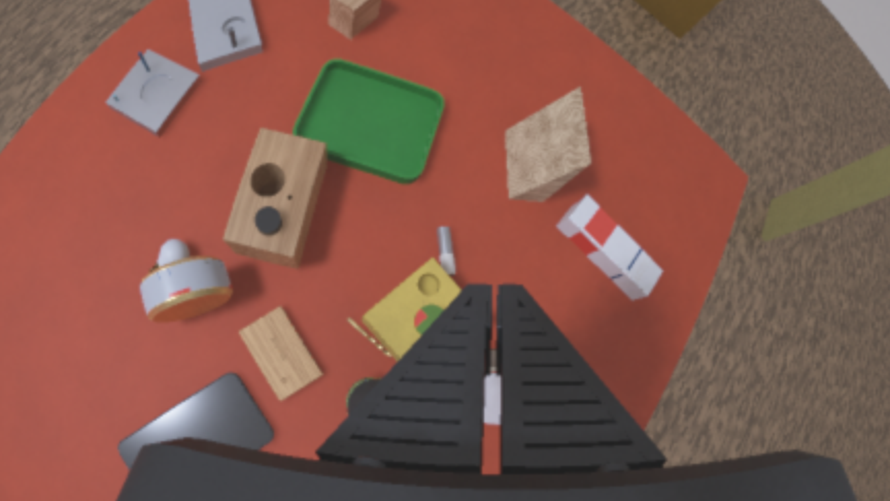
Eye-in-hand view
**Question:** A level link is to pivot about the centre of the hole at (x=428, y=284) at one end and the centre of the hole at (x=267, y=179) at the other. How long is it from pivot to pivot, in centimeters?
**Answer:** 17.9 cm

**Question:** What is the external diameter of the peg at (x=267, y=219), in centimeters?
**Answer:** 2.4 cm

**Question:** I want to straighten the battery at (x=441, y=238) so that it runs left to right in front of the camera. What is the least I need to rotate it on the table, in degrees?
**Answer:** 83 degrees

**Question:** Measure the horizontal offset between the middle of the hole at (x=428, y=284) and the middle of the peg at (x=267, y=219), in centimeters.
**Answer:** 15.6 cm

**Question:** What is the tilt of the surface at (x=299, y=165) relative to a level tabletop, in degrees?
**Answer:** 0 degrees

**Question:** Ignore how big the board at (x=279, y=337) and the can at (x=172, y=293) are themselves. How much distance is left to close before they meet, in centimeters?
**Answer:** 3.0 cm

